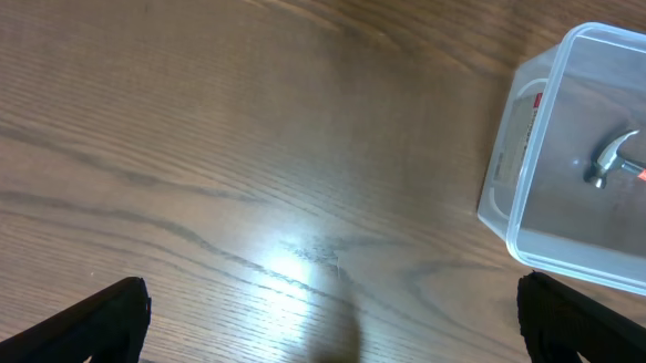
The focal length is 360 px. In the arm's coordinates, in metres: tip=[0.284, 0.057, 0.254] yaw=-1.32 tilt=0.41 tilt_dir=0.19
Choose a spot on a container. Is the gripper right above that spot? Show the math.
Container: at (609, 84)
Going straight down, the gripper lands at: (336, 184)
Error right in the picture ≈ 0.271 m
Error up in the picture ≈ 0.104 m
Picture right, in the arm's axes = (cos(yaw), sin(yaw)) = (cos(-1.32), sin(-1.32)) = (0.248, -0.969)
Picture up, in the arm's axes = (-sin(yaw), cos(yaw)) = (0.969, 0.248)
Move = error right × picture right + error up × picture up = 0.271 × (0.248, -0.969) + 0.104 × (0.969, 0.248) = (0.168, -0.237) m
New position = tip + move = (0.284, 0.057) + (0.168, -0.237) = (0.452, -0.180) m
Distance to move = √(0.168² + (-0.237)²) = 0.291 m
Lined up (within 0.02 m)? 0.291 ≥ 0.02, so no
